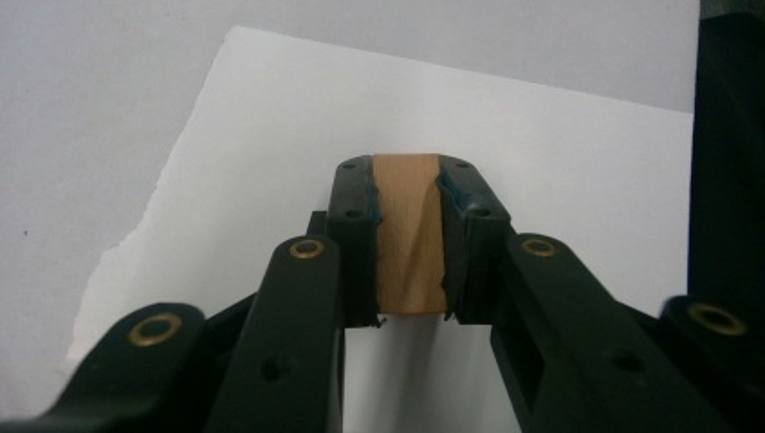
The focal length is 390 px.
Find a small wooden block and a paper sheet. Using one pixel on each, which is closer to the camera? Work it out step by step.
Small wooden block: pixel (410, 239), depth ~ 9.1 cm
Paper sheet: pixel (307, 103), depth ~ 11.7 cm
Comparison: 9.1 < 11.7
Answer: small wooden block
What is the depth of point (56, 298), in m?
0.105
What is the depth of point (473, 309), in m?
0.085
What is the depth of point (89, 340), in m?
0.102
